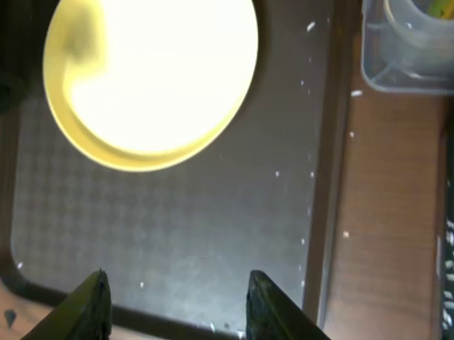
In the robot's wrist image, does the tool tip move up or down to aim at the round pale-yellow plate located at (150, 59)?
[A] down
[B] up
[B] up
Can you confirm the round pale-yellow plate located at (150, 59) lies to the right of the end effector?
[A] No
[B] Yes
[A] No
